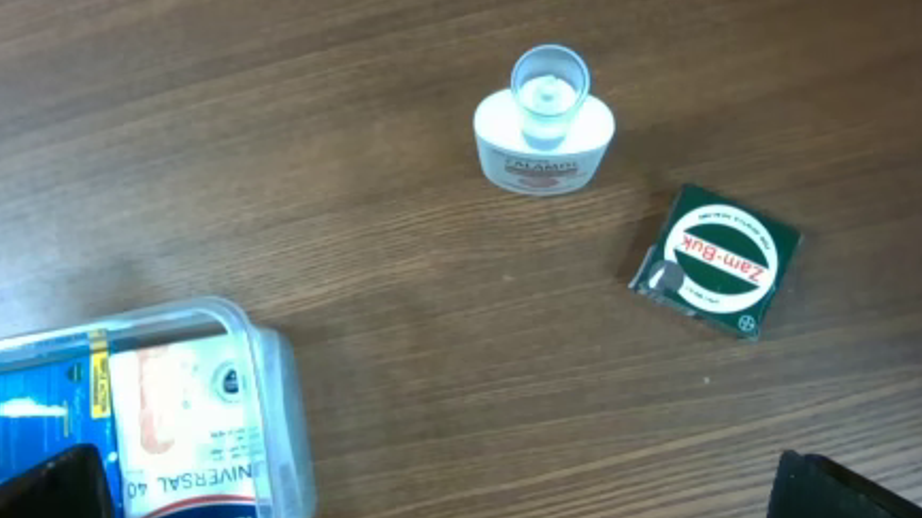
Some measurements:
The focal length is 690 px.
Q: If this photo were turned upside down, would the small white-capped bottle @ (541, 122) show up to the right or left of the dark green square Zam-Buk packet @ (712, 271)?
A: right
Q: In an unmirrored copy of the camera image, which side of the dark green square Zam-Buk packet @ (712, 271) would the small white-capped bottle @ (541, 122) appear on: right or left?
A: left
